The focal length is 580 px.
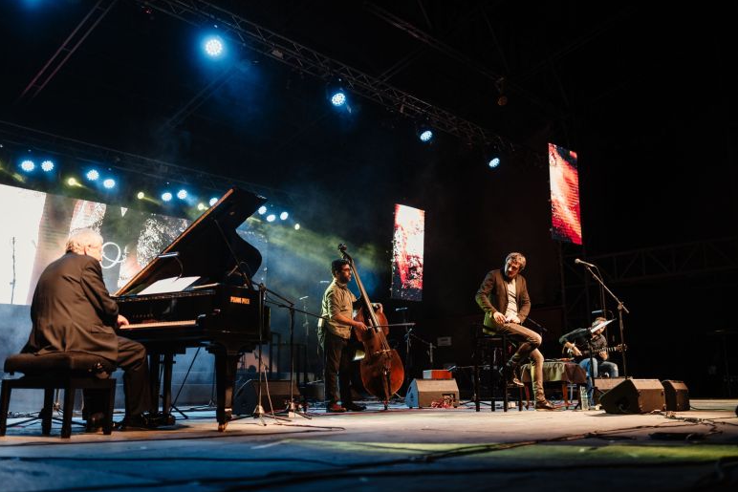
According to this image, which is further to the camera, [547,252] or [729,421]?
[547,252]

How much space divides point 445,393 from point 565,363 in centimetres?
170

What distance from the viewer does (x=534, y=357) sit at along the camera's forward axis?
649cm

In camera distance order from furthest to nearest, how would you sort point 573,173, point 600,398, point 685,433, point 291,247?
point 291,247 > point 573,173 > point 600,398 > point 685,433

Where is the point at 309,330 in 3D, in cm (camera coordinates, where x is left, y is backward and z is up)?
(127, -1236, -179)

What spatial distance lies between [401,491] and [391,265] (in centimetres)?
1164

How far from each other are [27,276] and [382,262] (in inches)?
289

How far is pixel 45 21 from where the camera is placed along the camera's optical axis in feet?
28.2

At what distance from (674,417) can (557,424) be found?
4.50ft

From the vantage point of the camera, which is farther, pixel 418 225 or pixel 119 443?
pixel 418 225

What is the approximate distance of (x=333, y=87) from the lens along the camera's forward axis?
31.6 ft

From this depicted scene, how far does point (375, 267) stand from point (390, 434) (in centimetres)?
1026

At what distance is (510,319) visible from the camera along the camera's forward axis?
645 cm

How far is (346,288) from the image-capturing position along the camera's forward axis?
23.2 ft

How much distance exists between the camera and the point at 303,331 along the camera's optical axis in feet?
42.0

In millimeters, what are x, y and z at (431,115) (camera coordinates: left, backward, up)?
(-1157, -10762, 2421)

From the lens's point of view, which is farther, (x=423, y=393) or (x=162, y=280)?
(x=423, y=393)

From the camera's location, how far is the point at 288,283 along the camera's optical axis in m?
13.6

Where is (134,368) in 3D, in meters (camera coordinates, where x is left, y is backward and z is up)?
(1.72, -4.27, -0.90)

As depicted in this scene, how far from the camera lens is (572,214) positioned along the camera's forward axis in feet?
36.4

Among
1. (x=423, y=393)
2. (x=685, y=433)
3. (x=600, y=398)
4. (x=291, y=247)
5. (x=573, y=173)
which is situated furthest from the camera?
(x=291, y=247)

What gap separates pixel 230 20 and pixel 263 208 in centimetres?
562

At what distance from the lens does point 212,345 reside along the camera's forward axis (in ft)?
13.8
